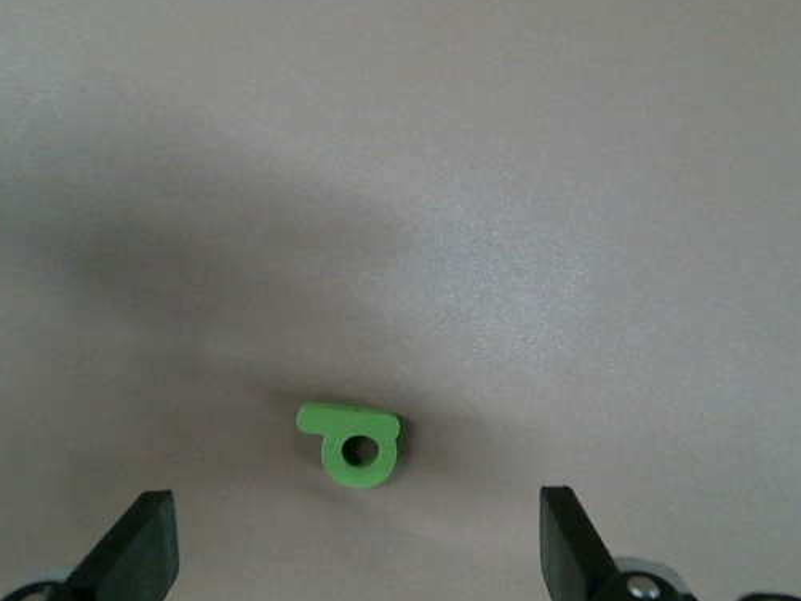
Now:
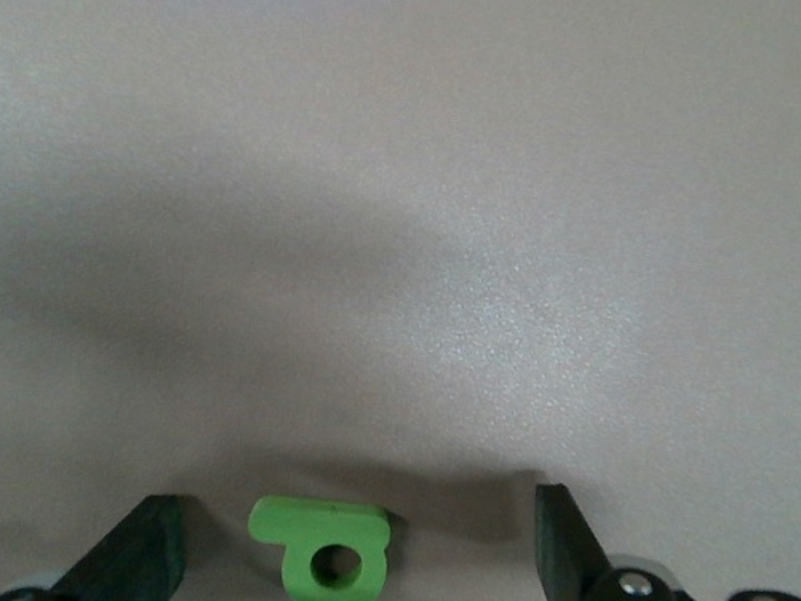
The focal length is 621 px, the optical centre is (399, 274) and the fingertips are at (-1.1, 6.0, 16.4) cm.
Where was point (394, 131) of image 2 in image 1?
[385, 122]
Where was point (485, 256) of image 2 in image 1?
[470, 224]
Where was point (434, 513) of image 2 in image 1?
[433, 415]
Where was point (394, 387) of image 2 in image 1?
[400, 322]
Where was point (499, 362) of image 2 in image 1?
[481, 304]
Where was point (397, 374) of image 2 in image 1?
[403, 312]
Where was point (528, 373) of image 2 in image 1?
[503, 312]
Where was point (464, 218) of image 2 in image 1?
[455, 195]
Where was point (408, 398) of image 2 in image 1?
[412, 330]
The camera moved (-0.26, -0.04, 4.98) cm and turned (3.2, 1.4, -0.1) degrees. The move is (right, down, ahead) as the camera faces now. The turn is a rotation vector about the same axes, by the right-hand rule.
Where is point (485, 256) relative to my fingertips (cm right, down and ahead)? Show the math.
Same point in image 1: (470, 224)
Lens distortion: small
With the camera's turn undone = (470, 224) rotated by (-3.2, -1.4, 0.1) degrees = (455, 259)
Disparity in x = 455 - 485 = -30 px
Pixels from centre = 455 - 399 = 56 px
Depth = (focal length * move right - pixels from centre * move ahead) / disparity = (621 * (-0.26) - 56 * 4.98) / (-30) = (-161.46 - 278.88) / (-30) = -440.34 / (-30) = 14.7 cm
Right of the camera = (x - centre x) * depth / focal length = (485 - 399) * 14.7 / 621 = 2.0 cm
Down from the camera = (y - centre y) * depth / focal length = (256 - 274) * 14.7 / 621 = -0.4 cm
Offset = (right, down, depth) - fingertips = (2.0, -0.4, 14.7) - (-1.1, 6.0, 16.4) = (3.1, -6.4, -1.7) cm
Between the fingers? no
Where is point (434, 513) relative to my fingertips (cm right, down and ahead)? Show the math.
Same point in image 1: (433, 415)
Lens distortion: small
With the camera's turn undone = (433, 415) rotated by (-3.2, -1.4, 0.1) degrees = (418, 452)
Disparity in y = 452 - 513 = -61 px
Pixels from centre = 452 - 274 = 178 px
Depth = (focal length * move down - pixels from centre * move ahead) / disparity = (621 * (-0.04) - 178 * 4.98) / (-61) = (-24.84 - 886.44) / (-61) = -911.28 / (-61) = 14.9 cm
Right of the camera = (x - centre x) * depth / focal length = (434 - 399) * 14.9 / 621 = 0.8 cm
Down from the camera = (y - centre y) * depth / focal length = (513 - 274) * 14.9 / 621 = 5.7 cm
Offset = (right, down, depth) - fingertips = (0.8, 5.7, 14.9) - (-1.1, 6.0, 16.4) = (1.9, -0.3, -1.5) cm
Between the fingers? yes
